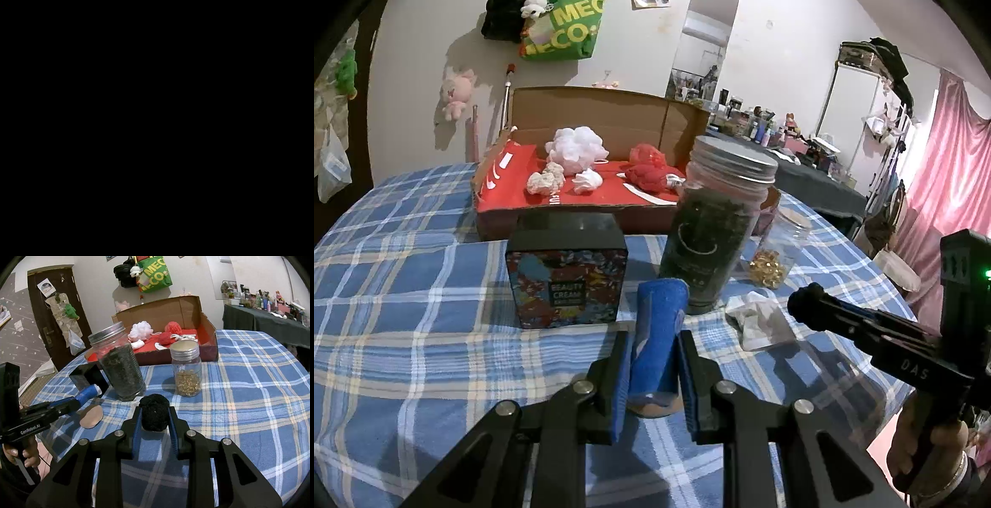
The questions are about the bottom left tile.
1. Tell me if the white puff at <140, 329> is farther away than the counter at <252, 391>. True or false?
true
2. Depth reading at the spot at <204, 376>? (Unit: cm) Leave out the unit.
21
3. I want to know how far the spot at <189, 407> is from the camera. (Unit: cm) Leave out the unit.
16
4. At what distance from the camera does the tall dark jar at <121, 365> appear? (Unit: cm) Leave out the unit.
17
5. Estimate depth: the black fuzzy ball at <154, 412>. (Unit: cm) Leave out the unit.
11
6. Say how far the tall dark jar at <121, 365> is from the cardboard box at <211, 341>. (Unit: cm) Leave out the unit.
17
